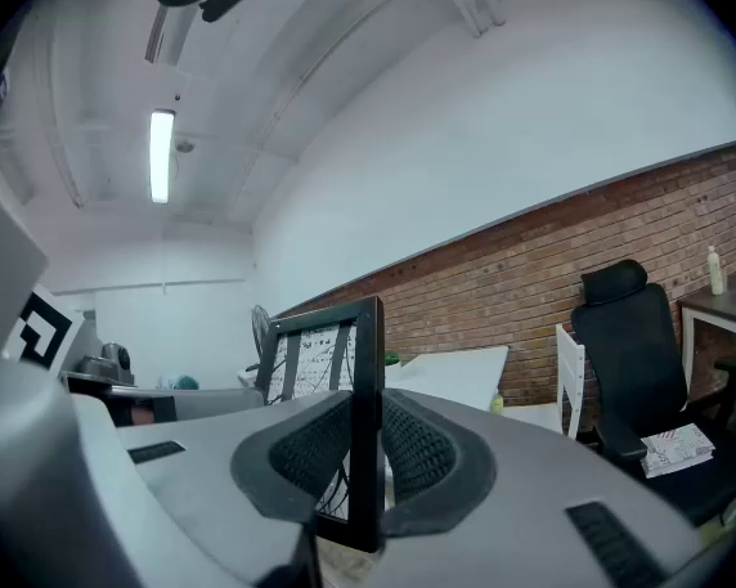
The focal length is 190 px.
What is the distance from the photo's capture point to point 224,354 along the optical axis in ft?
7.660

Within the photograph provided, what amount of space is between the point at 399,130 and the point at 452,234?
863mm

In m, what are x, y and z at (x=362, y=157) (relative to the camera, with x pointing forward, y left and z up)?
(1.369, 0.046, 1.080)

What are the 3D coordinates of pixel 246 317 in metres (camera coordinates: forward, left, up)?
(2.715, 1.867, -0.353)

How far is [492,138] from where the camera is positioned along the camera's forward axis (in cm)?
78.3

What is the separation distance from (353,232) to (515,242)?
1110mm

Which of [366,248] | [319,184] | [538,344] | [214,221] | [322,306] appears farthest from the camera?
[214,221]

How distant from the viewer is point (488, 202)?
0.866 m

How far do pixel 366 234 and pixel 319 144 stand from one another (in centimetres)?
124.0

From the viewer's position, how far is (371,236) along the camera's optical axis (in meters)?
1.382

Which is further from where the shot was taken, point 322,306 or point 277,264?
point 277,264

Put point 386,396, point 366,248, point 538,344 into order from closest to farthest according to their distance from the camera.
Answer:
1. point 386,396
2. point 538,344
3. point 366,248

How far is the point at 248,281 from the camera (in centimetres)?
288.2

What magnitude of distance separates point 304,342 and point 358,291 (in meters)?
1.551

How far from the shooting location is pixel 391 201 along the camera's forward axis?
1.240m

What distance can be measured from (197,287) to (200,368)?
1137mm

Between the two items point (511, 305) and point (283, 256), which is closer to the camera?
point (511, 305)

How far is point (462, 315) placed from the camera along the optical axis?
1.125m

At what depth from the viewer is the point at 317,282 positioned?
1856 mm

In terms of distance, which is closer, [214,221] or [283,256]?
[283,256]

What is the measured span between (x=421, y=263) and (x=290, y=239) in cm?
159.7

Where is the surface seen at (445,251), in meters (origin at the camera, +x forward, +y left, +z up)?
(1.169, -0.489, 0.268)

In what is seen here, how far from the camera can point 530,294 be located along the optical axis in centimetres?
86.6
